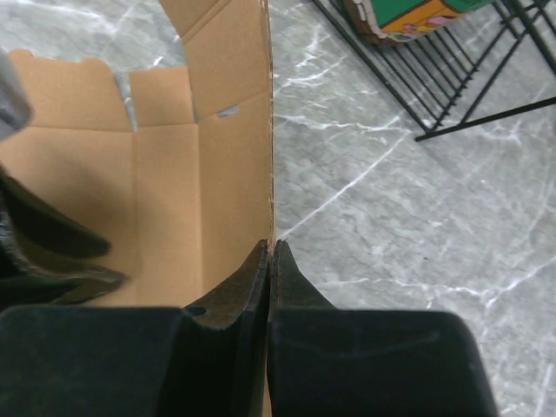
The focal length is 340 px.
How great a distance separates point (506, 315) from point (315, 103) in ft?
1.089

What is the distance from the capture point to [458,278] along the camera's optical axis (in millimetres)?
367

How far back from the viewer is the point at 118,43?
24.7 centimetres

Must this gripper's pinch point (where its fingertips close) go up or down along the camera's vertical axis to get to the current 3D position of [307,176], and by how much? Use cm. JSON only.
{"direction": "up", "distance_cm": 4.5}

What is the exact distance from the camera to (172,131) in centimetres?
24.4

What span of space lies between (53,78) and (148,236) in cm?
12.1

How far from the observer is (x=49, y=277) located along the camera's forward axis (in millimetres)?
157

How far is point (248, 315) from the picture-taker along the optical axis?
7.2 centimetres

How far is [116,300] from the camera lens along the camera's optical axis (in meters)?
0.224

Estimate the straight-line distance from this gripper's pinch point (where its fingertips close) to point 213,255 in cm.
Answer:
9.9

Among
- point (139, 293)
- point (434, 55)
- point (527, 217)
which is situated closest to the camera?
point (139, 293)

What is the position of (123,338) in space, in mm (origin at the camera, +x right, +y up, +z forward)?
(-15, -13, 32)

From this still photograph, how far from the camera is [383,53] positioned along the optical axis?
324 millimetres

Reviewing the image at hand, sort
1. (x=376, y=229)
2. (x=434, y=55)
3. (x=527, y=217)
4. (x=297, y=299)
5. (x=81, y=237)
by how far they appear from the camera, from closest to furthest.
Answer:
(x=297, y=299), (x=81, y=237), (x=376, y=229), (x=434, y=55), (x=527, y=217)

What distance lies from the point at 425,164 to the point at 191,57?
0.246 metres

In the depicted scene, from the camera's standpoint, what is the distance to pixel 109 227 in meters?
0.224

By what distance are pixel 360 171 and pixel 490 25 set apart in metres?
0.248

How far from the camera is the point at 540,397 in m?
0.416

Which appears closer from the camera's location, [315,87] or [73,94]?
[73,94]

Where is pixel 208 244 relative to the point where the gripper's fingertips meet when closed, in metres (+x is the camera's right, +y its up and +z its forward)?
(-0.048, -0.008, 0.090)

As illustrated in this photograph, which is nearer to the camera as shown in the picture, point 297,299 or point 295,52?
point 297,299

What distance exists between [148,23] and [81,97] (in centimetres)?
7.9

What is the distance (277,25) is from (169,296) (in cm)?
23.8

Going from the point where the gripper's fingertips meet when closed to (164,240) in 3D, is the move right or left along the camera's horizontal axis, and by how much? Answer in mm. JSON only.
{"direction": "left", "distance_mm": 78}

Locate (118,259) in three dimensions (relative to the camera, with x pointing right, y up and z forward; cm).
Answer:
(-11.0, -3.5, 22.5)

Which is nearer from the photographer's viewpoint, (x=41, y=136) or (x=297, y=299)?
(x=297, y=299)

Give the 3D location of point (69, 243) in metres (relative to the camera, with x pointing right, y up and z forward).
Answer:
(-0.129, -0.022, 0.204)
